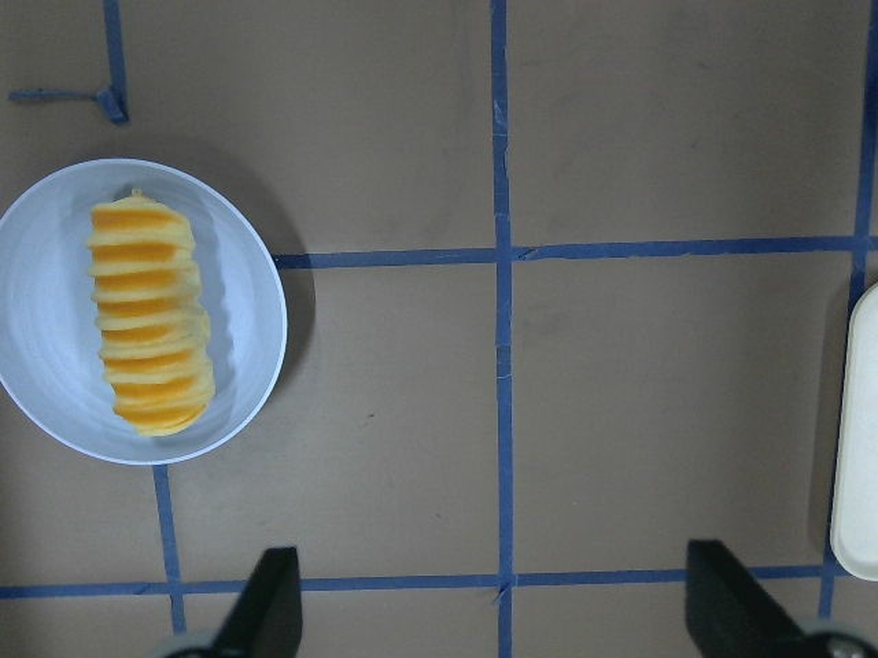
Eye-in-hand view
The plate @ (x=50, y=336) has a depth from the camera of 43.3 cm.
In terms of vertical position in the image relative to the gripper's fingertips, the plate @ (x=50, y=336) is further up.
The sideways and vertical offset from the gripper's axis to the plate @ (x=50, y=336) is 28.2 cm left and 2.8 cm up.
